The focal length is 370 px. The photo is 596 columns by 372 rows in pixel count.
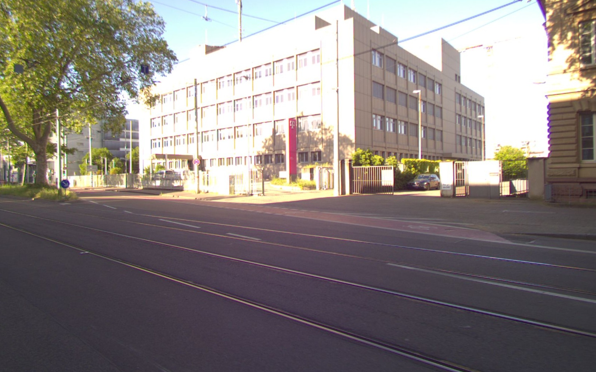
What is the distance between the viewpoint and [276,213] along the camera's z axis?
1574cm

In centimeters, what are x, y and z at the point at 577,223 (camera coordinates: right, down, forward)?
(830, 107, 1183)

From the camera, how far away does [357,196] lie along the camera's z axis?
25520 mm

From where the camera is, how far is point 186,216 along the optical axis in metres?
14.4

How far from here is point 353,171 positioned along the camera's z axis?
26.7 m

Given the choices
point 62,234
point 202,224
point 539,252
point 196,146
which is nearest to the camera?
point 539,252

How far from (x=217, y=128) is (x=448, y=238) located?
204ft

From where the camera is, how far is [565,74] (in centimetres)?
1845

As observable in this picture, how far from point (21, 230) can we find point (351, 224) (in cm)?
1009

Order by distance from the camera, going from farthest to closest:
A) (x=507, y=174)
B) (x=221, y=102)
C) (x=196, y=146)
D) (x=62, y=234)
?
(x=196, y=146) > (x=221, y=102) > (x=507, y=174) > (x=62, y=234)

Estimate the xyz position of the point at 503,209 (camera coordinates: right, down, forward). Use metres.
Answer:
(8.46, 0.91, 16.20)

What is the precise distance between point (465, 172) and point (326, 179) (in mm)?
12283

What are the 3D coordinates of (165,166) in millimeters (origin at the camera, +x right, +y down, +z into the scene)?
(-23494, -3260, 64404)

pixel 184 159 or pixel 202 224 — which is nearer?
pixel 202 224

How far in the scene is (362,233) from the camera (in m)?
9.72

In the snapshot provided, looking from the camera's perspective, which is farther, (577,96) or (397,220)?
(577,96)

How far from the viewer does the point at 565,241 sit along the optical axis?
8754mm

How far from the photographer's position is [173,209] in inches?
703

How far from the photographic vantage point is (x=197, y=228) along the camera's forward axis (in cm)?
1089

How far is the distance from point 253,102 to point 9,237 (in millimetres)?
54742

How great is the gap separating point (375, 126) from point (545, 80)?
36281 millimetres

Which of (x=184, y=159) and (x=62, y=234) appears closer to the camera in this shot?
(x=62, y=234)

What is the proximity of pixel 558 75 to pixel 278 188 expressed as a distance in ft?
70.4
